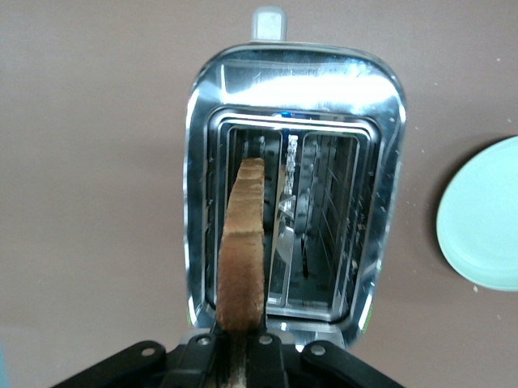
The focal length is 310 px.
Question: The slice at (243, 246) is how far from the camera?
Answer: 12.4 centimetres.

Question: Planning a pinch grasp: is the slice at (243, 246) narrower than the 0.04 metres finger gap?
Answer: Yes.

